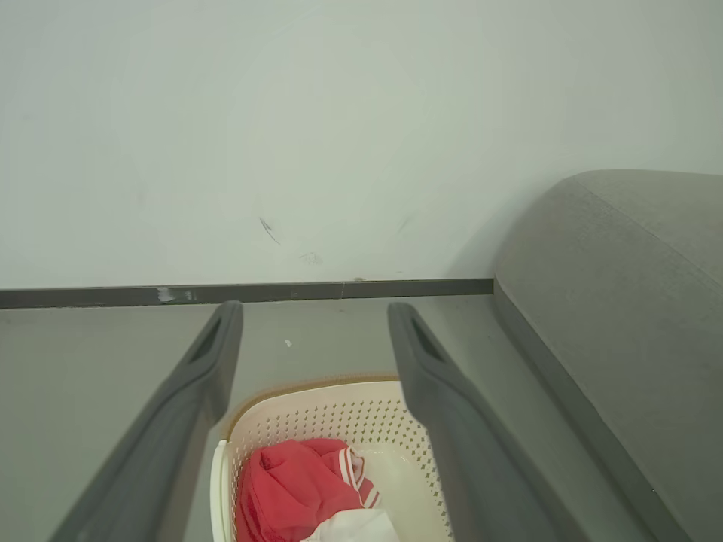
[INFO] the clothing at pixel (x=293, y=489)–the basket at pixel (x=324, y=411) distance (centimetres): 10.4
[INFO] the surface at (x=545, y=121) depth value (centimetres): 63.2
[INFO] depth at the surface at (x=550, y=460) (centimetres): 59.6
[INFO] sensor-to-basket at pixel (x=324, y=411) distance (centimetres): 47.2
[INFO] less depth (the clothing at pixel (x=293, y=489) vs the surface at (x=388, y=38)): clothing at pixel (x=293, y=489)
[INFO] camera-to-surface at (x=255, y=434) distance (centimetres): 43.4
